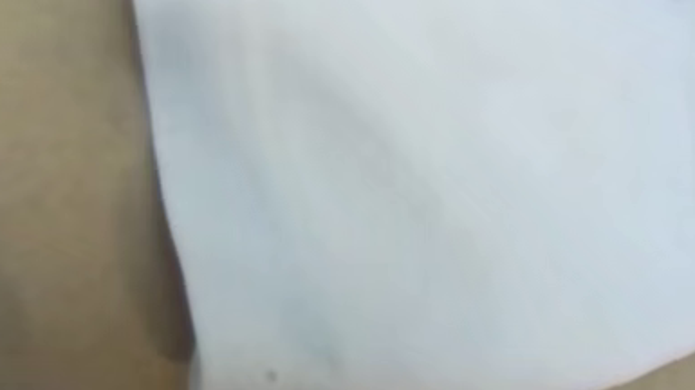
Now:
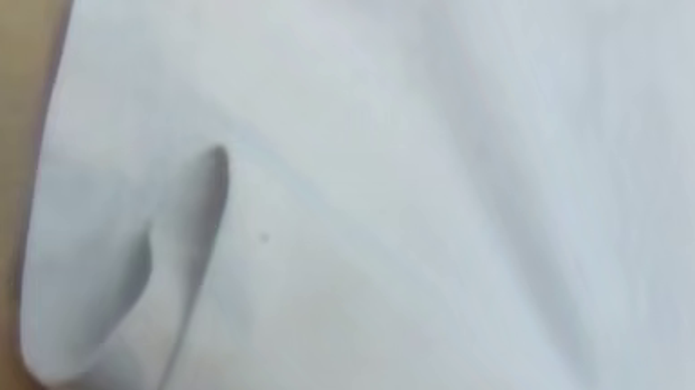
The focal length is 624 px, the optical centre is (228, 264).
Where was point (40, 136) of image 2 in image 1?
out of view
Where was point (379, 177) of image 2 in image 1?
out of view
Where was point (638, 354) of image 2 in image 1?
out of view
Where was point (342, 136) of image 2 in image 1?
out of view
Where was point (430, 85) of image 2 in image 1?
out of view
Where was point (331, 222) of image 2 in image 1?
out of view
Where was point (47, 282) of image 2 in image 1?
out of view
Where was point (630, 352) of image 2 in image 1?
out of view
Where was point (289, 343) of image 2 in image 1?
out of view
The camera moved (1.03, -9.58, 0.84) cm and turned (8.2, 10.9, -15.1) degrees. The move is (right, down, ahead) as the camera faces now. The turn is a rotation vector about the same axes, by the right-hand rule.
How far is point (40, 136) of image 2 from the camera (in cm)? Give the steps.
Match in image 1: out of view, so can't triangulate
Estimated depth ≈ 13.7 cm
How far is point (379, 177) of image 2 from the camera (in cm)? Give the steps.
Match in image 1: out of view, so can't triangulate
Estimated depth ≈ 18.7 cm
